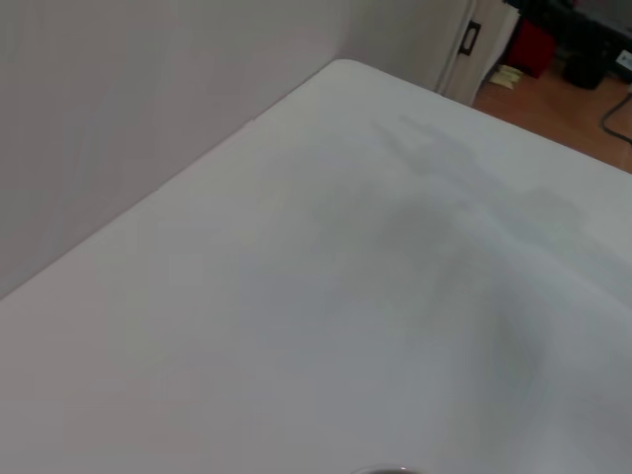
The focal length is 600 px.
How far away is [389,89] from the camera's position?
709mm

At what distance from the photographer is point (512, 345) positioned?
0.44 meters

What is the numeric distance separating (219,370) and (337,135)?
0.31m

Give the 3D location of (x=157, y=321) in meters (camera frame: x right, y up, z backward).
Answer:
(-0.099, -0.053, -0.392)

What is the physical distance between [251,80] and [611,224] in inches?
14.64

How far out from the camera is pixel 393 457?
1.161ft

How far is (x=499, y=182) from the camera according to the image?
0.60m

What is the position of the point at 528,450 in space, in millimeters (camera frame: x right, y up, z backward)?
(136, -131, -376)

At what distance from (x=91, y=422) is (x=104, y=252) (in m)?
0.13

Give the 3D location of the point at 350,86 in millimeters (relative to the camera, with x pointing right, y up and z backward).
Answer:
(47, 177, -694)

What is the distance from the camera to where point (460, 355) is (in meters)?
0.42

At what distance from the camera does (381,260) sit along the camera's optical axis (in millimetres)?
481

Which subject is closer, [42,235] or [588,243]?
[42,235]

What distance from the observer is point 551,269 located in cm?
51.7

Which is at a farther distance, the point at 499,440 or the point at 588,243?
the point at 588,243

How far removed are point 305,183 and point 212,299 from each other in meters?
0.17

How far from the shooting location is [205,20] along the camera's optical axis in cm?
44.1

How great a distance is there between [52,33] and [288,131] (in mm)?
302

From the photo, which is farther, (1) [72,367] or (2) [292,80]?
(2) [292,80]

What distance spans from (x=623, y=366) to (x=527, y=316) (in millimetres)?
75

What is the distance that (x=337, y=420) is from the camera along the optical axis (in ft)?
1.20
